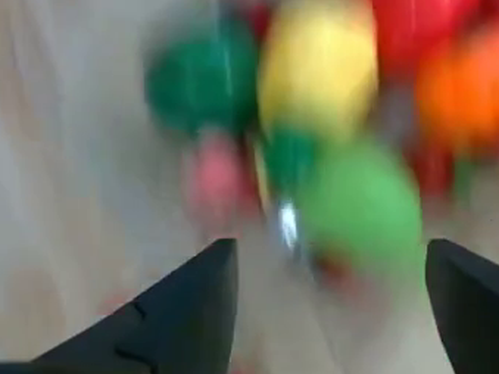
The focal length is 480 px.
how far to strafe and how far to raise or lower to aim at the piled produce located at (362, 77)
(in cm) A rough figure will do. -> Right: 1 cm, up: 3 cm
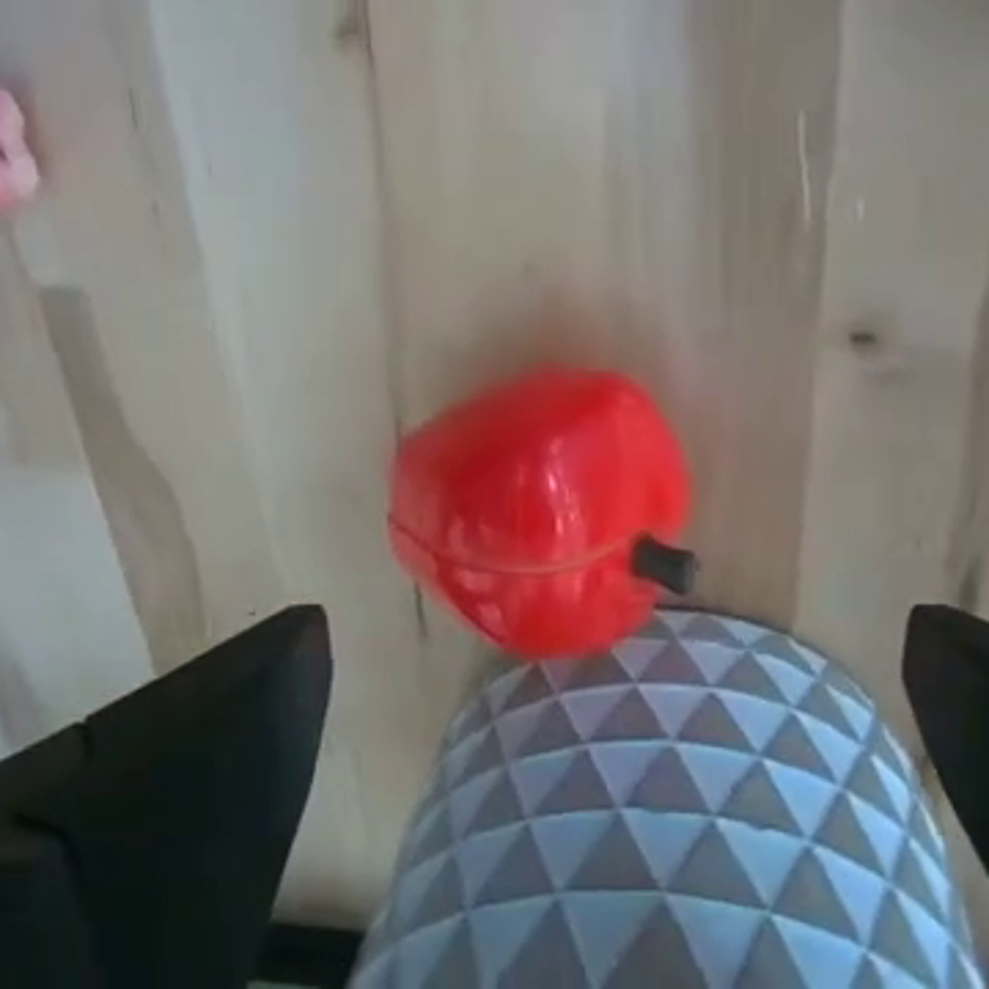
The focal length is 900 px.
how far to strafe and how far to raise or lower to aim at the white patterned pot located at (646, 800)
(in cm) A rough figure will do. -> Right: 0 cm, down: 5 cm
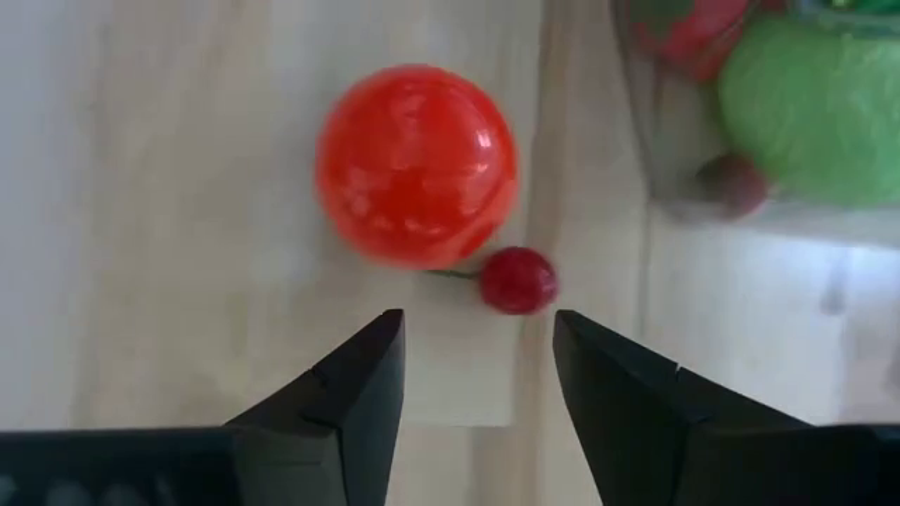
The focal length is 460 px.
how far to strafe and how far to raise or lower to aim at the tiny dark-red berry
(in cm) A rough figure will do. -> Right: 1 cm, up: 0 cm
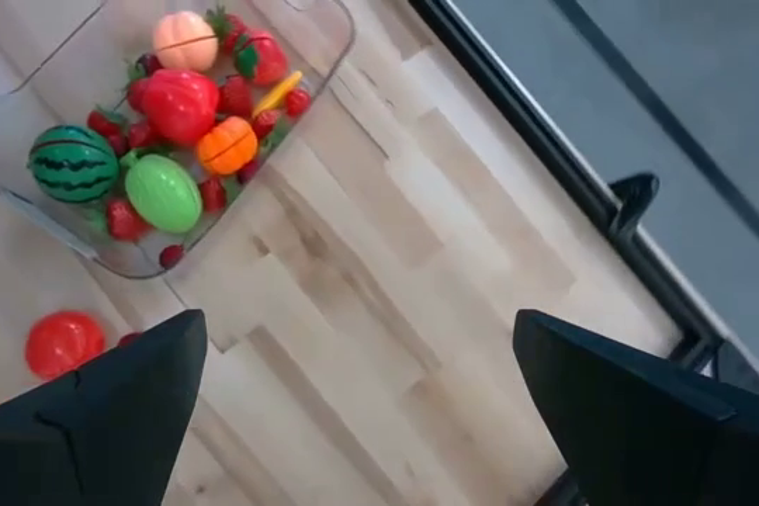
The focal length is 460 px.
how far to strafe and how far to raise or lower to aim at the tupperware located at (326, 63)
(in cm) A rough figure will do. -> Left: 2 cm, up: 7 cm
